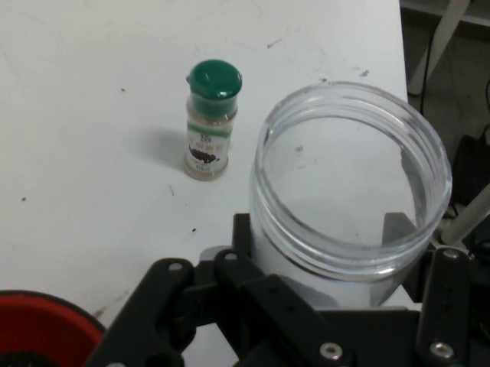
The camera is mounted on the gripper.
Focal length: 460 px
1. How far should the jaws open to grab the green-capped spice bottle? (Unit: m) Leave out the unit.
0.033
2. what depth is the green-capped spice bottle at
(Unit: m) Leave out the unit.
0.318
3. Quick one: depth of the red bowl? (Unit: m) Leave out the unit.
0.274
